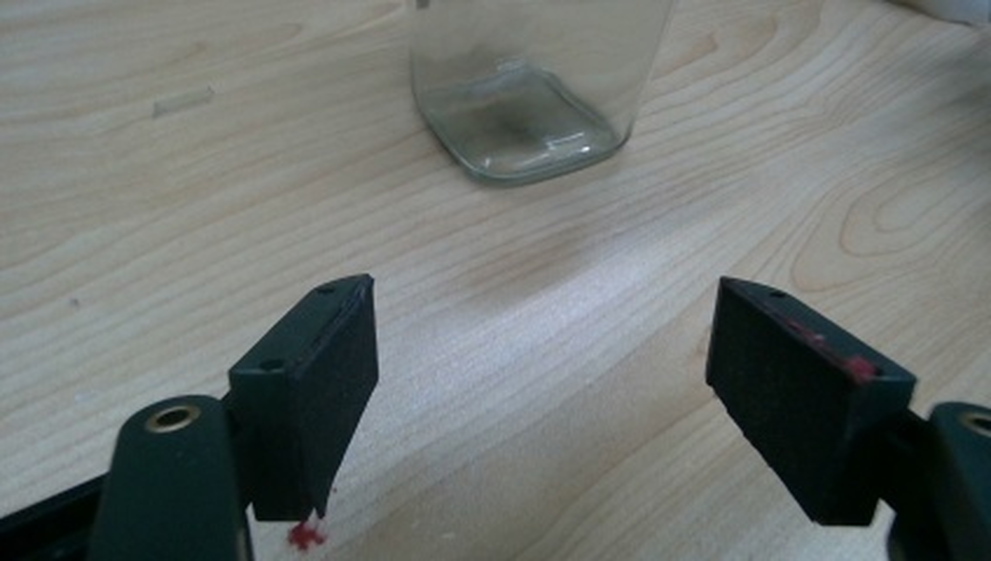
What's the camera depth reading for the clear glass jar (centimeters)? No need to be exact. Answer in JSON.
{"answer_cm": 22}
